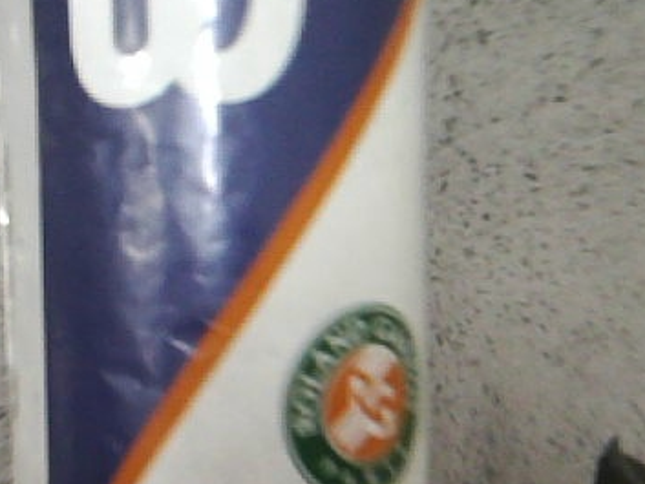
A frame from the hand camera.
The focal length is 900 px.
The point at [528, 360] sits two hundred twenty-four millimetres from the camera.
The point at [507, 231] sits two hundred twenty-two millimetres from the camera.
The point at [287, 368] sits eighty-five millimetres from the camera.
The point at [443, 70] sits two hundred seventeen millimetres from the camera.
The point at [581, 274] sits two hundred twenty-nine millimetres from the camera.
